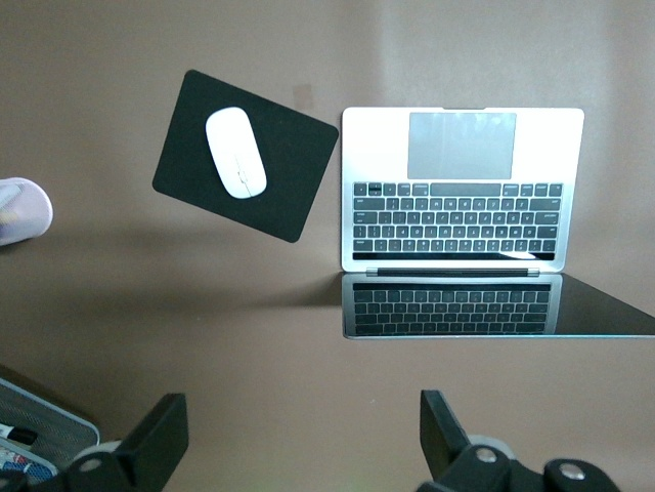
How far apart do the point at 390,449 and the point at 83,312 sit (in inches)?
19.62

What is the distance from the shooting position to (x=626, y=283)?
546 millimetres

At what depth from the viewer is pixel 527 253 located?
0.533m

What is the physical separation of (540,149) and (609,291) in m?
0.227

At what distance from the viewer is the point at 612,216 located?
52.6 centimetres

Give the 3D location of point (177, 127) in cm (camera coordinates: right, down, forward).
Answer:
(-19.7, -15.8, 50.8)

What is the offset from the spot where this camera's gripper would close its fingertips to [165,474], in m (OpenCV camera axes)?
(-0.044, 0.012, -0.034)

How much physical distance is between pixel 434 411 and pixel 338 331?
1.447 feet

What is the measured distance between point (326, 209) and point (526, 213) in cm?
26.3

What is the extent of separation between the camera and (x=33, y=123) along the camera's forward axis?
1.674ft

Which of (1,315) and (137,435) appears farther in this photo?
(1,315)

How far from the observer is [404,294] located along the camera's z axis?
1.493 ft

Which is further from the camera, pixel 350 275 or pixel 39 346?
pixel 39 346

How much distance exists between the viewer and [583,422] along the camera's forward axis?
1.942ft

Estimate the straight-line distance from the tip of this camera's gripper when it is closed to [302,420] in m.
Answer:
0.476

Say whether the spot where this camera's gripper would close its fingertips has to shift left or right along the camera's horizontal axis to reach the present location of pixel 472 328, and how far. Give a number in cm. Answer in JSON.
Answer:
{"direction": "right", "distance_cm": 14.2}

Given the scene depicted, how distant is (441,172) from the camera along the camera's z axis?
20.08 inches

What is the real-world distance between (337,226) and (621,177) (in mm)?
378

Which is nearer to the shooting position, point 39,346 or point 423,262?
point 423,262

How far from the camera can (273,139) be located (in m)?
0.510

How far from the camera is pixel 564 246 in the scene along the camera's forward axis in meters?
0.530

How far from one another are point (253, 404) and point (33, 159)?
1.486 ft

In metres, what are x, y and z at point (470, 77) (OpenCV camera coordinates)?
(0.174, -0.216, 0.492)

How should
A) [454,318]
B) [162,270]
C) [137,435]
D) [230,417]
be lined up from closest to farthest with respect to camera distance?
[137,435], [454,318], [162,270], [230,417]

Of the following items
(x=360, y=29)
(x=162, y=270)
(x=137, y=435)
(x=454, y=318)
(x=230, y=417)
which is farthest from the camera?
(x=230, y=417)

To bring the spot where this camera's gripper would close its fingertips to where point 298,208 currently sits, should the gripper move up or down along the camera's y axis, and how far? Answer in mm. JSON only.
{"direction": "up", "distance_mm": 118}

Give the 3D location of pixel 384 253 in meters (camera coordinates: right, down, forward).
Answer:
(0.072, 0.004, 0.534)
